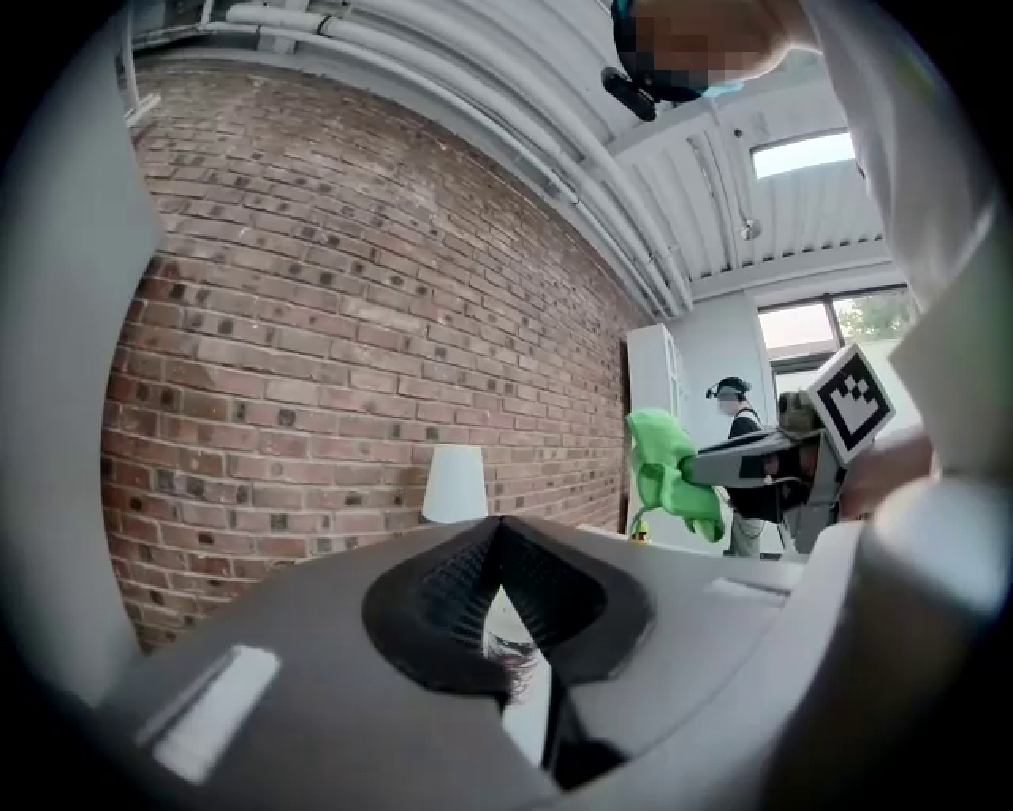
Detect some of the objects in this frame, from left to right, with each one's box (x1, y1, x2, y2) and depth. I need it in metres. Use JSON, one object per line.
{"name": "white lamp shade", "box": [423, 445, 488, 523], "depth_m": 0.504}
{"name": "white cabinet", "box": [627, 325, 687, 418], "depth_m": 1.442}

